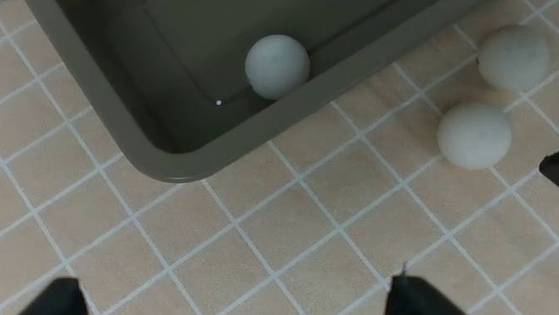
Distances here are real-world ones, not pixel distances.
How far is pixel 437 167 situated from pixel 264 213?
0.108 metres

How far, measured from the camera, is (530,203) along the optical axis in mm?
455

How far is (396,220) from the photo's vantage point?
1.481 ft

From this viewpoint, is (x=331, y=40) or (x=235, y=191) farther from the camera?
(x=331, y=40)

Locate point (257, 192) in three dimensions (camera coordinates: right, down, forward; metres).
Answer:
(-0.014, 0.021, 0.458)

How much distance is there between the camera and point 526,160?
46.6cm

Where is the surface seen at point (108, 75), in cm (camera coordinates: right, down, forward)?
(-9.3, -4.5, 40.1)

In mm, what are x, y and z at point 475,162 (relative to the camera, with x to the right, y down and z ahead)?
(111, 3, 439)

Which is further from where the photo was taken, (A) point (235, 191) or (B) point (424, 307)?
(A) point (235, 191)

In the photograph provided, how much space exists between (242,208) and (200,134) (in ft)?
0.183

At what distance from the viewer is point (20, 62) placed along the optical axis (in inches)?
19.42

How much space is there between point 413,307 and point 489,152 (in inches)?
13.57

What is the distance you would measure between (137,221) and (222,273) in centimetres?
6.1

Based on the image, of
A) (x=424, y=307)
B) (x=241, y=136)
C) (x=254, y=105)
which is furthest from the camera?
(x=254, y=105)

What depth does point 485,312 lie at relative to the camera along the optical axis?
1.416 ft

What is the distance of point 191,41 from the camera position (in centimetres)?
49.6

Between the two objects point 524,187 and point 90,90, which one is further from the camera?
point 524,187

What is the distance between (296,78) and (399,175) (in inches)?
3.39

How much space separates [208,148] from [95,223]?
0.119 m

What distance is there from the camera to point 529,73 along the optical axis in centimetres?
45.3

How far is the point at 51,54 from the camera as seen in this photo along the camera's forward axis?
495 mm

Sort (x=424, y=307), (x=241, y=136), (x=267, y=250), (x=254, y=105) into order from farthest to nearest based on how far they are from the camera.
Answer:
(x=254, y=105)
(x=267, y=250)
(x=241, y=136)
(x=424, y=307)

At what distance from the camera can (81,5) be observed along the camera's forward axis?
0.504 m
